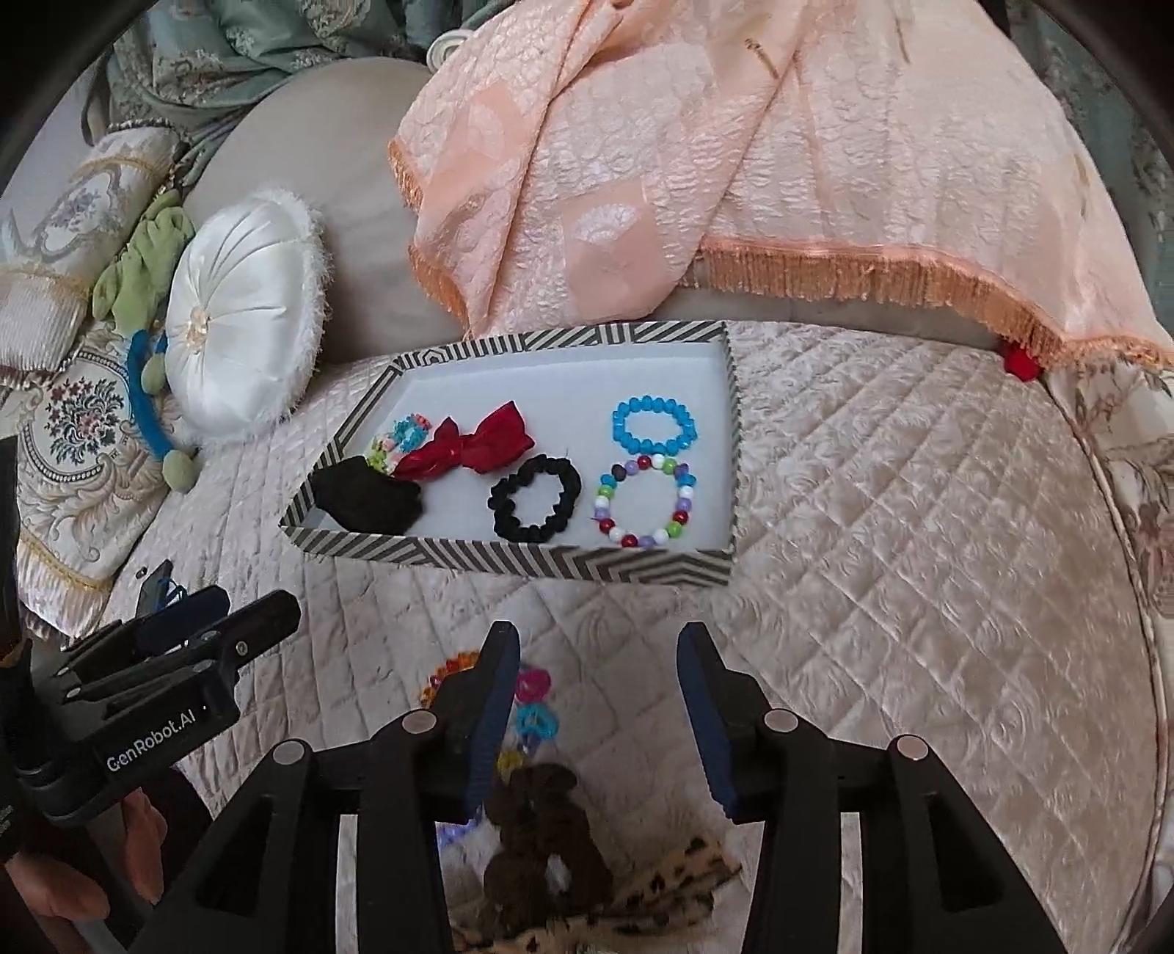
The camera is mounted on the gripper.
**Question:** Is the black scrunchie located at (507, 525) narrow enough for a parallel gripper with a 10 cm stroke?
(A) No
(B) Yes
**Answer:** B

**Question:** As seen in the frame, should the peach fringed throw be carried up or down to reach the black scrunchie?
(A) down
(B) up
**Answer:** A

